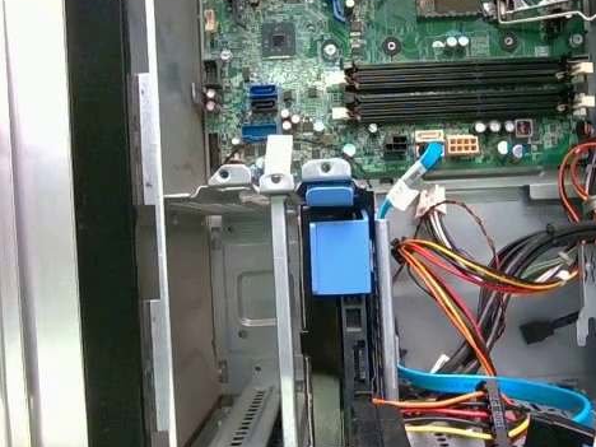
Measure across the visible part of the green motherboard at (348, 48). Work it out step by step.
Real size: about 24.9 cm
Edges: (204, 48), (585, 48)
Size in the image = 585 - 204 = 381 px
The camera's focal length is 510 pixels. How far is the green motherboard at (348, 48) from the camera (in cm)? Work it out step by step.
Distance from the camera = focal length * real size / size in the image = 510 * 24.9 / 381 = 33.3 cm
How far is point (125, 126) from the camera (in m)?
0.167
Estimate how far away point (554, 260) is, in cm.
31.5
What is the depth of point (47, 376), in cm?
34.6
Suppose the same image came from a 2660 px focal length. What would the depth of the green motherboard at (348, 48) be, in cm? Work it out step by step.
Distance from the camera = focal length * real size / size in the image = 2660 * 24.9 / 381 = 173.8 cm
